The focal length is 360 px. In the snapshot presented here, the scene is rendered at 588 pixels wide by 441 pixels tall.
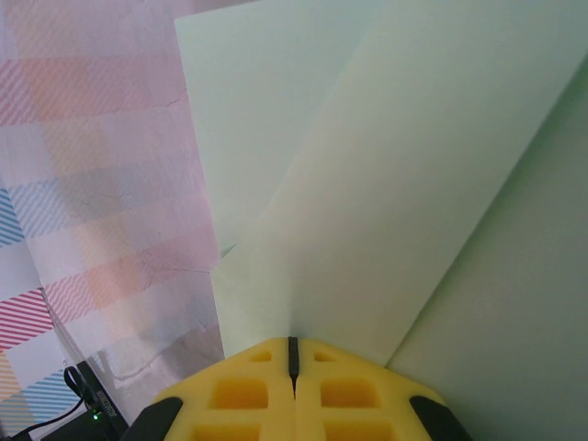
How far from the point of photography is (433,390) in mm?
66

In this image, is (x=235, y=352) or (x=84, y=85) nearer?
(x=235, y=352)

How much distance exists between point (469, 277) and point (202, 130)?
73 millimetres

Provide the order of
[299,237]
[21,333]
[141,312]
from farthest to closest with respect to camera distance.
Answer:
[21,333] → [141,312] → [299,237]

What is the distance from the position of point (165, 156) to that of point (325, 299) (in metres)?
0.07

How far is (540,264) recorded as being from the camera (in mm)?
48

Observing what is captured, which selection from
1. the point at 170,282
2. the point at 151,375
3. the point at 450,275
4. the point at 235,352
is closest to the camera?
the point at 450,275

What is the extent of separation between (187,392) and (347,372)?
3.1 centimetres

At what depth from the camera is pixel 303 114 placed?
69 mm

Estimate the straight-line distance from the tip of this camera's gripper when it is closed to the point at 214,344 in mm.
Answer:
54

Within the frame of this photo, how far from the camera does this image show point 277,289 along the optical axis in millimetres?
93

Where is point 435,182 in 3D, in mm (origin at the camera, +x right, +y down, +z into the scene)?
(22, -6, 55)

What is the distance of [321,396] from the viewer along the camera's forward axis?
6.7cm

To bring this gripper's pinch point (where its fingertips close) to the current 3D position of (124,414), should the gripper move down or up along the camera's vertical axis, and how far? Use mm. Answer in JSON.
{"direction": "down", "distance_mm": 162}

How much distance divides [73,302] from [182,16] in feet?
1.22

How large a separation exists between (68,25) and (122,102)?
1.87 inches

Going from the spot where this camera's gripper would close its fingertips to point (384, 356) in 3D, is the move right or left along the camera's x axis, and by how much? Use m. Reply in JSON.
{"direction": "right", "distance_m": 0.018}

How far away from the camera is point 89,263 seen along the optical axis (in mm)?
251

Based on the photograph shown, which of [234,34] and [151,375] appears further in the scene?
[151,375]

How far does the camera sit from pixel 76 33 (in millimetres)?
137

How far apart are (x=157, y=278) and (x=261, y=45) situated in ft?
0.39

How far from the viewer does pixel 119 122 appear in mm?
134

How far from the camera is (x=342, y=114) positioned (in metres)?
0.06

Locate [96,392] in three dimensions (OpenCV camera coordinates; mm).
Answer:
(-223, 197, 412)

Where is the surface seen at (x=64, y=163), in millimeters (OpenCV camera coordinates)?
(-134, -35, 214)

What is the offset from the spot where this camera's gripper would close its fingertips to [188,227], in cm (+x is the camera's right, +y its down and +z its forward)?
(-3.5, -3.3, 2.7)

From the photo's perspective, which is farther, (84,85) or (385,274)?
(84,85)
